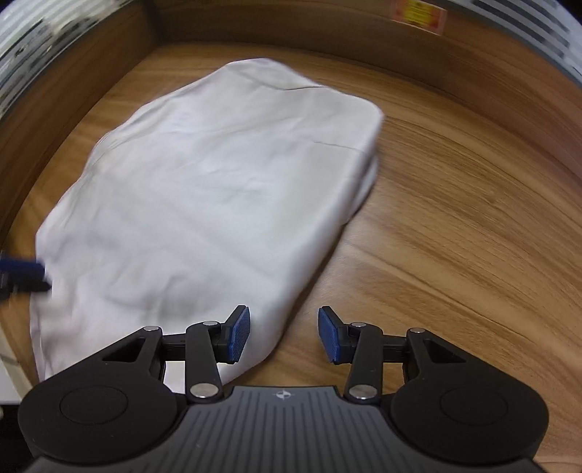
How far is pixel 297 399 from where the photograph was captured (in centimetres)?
5.5

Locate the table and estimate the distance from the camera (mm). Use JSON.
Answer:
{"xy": [454, 237], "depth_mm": 238}

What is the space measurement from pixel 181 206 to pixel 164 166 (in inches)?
2.84

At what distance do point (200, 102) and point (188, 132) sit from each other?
0.051 m

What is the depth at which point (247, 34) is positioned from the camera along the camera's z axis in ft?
1.126

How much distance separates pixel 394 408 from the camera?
0.162 ft

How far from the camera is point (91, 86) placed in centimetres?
31.6

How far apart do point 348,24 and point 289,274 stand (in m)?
0.350

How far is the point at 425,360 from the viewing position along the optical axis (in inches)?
2.70

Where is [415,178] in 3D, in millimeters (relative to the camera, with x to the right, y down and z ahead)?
(144, -80, 265)

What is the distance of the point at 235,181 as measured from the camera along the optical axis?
0.680 feet

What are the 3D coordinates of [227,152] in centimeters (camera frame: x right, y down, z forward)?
(-5.3, -9.2, 23.9)

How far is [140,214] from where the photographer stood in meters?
0.217

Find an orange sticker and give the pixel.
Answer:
(418, 11)

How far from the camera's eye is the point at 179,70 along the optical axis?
378 millimetres

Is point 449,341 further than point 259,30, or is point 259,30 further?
point 259,30

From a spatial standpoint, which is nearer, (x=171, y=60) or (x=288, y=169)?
(x=288, y=169)

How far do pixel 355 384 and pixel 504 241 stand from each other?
0.941ft

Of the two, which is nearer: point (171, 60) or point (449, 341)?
point (449, 341)
